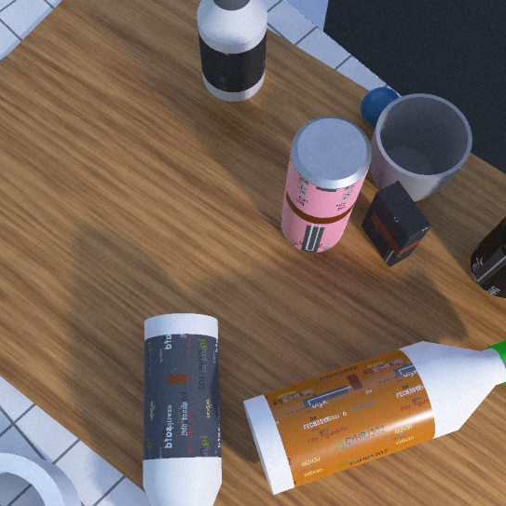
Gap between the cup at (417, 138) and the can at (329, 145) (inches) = 1
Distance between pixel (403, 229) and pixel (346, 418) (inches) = 6
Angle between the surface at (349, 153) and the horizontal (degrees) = 0
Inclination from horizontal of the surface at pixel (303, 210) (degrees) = 90
